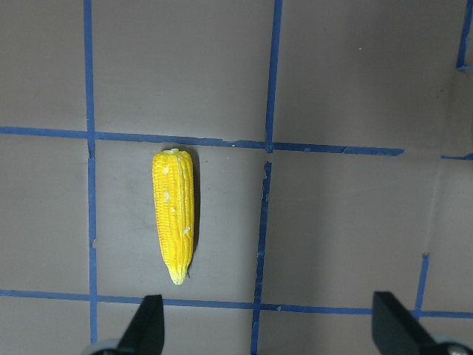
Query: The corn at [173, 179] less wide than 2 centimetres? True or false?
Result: False
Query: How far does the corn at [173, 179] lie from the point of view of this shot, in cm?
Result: Roughly 42.0 centimetres
